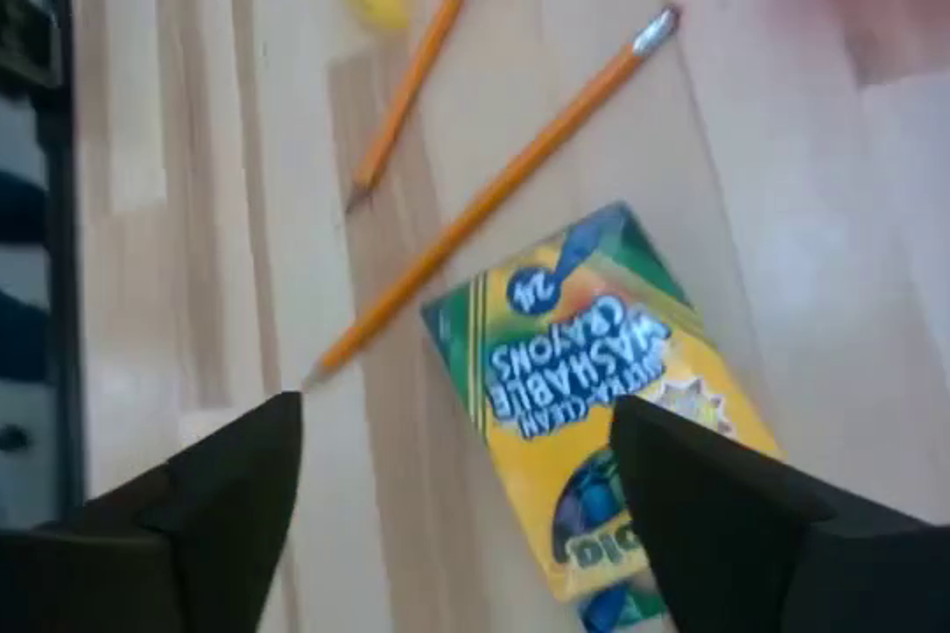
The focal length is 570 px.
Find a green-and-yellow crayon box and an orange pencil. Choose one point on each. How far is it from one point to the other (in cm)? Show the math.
Green-and-yellow crayon box: pixel (567, 331), depth ≈ 17.3 cm
Orange pencil: pixel (643, 46), depth ≈ 20.4 cm
Gap in the image plane ≈ 10.8 cm
Depth gap = 20.4 - 17.3 = 3.1 cm
Total distance = √(gap in the image plane² + depth gap²) = √(10.8² + 3.1²) = 11.2 cm
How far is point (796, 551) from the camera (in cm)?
6.1
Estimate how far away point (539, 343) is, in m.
0.175
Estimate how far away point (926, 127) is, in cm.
17.3
